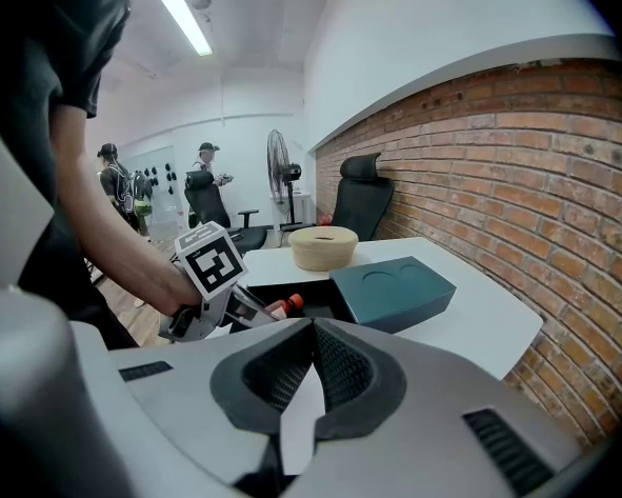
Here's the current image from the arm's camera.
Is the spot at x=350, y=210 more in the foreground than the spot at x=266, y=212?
yes

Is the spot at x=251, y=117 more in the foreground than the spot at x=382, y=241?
no

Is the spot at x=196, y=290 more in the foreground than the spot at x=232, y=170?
yes

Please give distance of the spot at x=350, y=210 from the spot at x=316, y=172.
2.02 m

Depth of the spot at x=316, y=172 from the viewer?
2.71 m

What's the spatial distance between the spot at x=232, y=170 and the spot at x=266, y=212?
1.06 m

